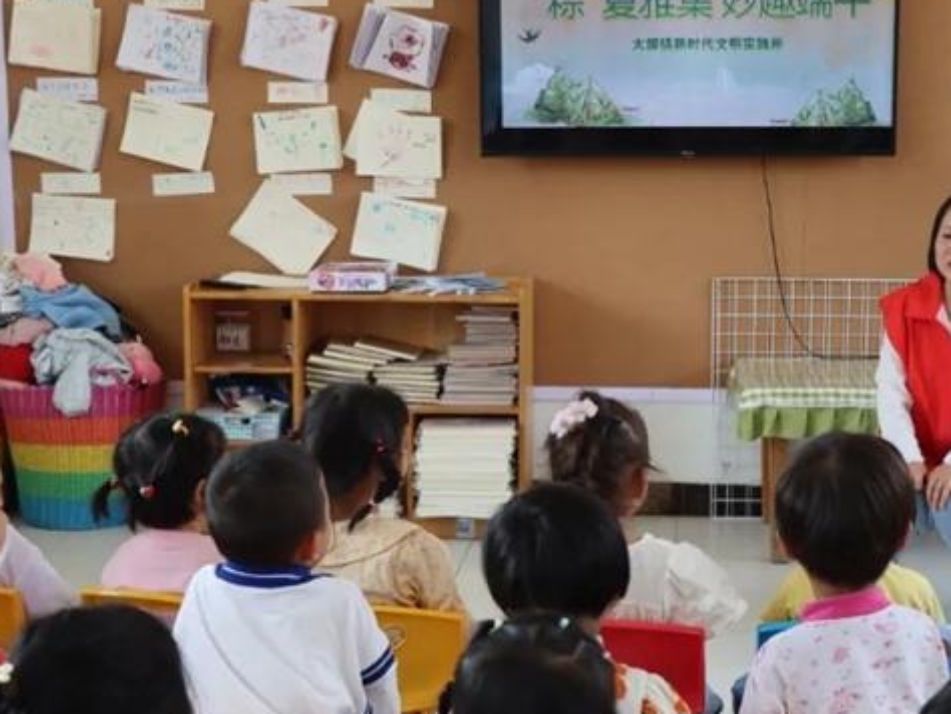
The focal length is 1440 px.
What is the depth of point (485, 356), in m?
4.504
